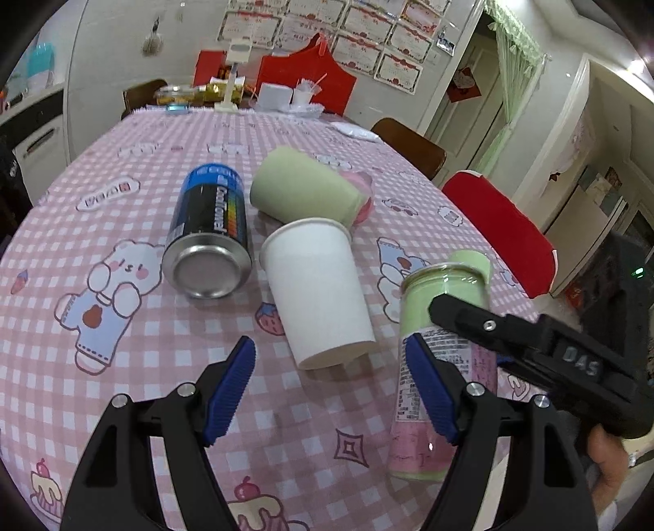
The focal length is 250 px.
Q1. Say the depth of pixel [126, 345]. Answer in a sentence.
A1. The estimated depth of pixel [126, 345] from the camera is 13.1cm.

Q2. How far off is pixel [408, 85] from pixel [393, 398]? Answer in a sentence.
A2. The actual distance between pixel [393, 398] and pixel [408, 85] is close to 157.3cm.

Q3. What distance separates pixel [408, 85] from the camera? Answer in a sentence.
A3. The range from the camera to pixel [408, 85] is 111.8cm.

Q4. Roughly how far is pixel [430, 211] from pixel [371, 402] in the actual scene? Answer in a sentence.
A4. As the crow flies, pixel [430, 211] to pixel [371, 402] is 40.8cm.

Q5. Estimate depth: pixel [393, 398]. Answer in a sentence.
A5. The z-distance from the camera to pixel [393, 398] is 17.5cm.

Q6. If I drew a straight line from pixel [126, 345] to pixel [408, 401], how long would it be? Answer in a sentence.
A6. The Euclidean distance from pixel [126, 345] to pixel [408, 401] measures 18.8cm.

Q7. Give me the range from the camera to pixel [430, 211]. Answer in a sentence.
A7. Pixel [430, 211] is at a depth of 46.6cm.

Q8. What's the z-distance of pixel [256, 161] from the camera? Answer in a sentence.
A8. From the lens, pixel [256, 161] is about 38.2cm away.

